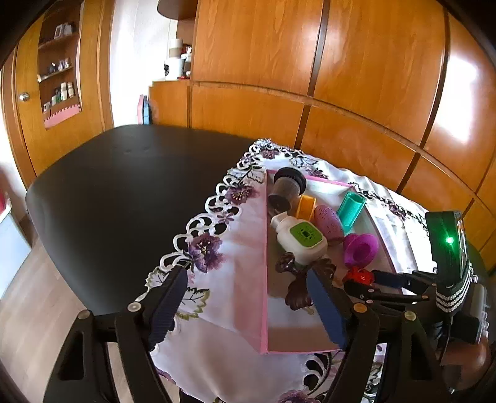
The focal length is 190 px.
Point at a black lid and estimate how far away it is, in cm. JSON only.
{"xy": [286, 171], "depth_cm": 30.1}
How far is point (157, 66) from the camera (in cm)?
58.7
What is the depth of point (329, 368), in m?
0.141
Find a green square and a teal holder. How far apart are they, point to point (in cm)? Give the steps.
Green square: at (303, 232), depth ~ 21.9 cm
Teal holder: at (353, 202), depth ~ 26.0 cm
Gap in the image plane ~ 10.5 cm
Depth gap = 26.0 - 21.9 = 4.1 cm
Distance = sqrt(gap in the image plane**2 + depth gap**2) = sqrt(10.5**2 + 4.1**2) = 11.3 cm
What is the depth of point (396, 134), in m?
0.388
